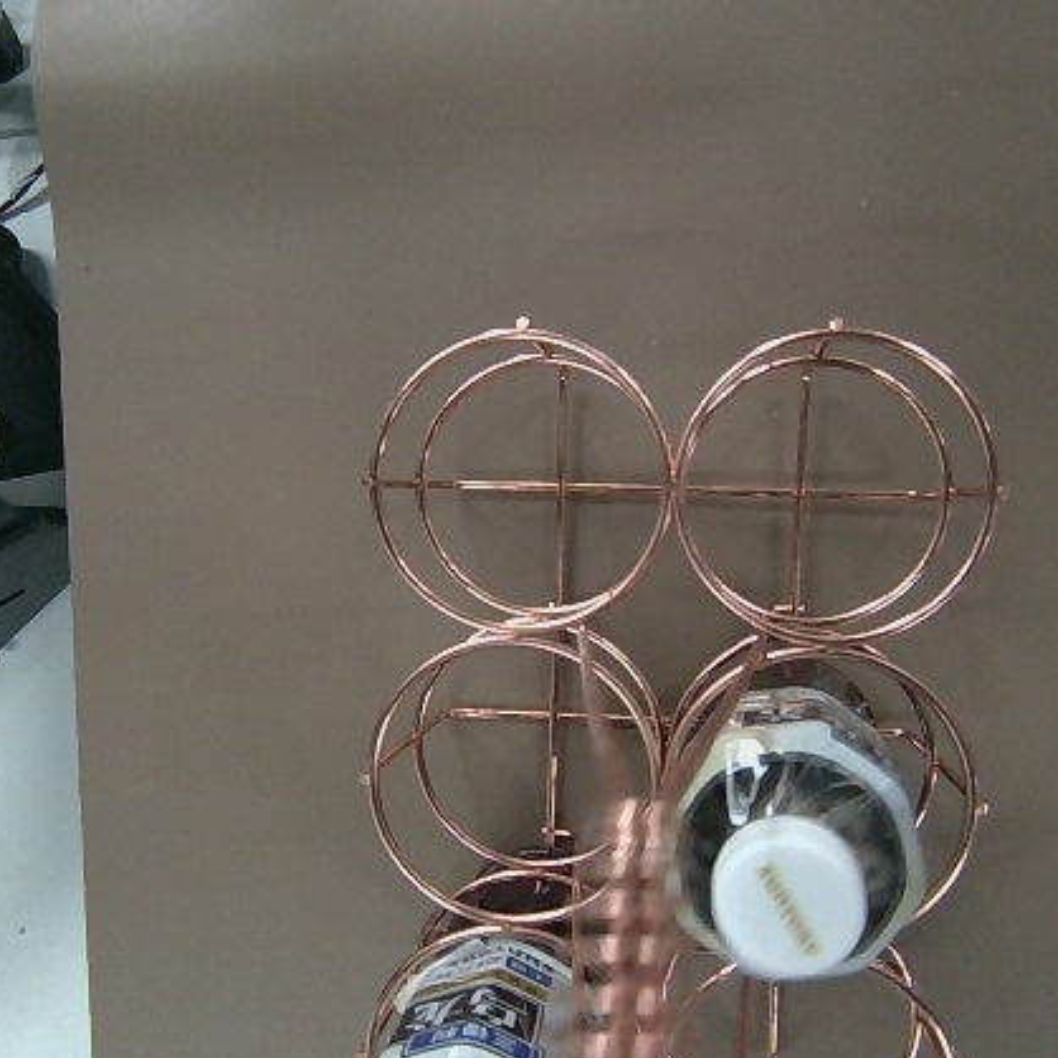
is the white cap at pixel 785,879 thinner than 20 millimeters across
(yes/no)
No.
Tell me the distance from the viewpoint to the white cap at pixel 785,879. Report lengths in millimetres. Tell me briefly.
The white cap at pixel 785,879 sits about 259 millimeters away.
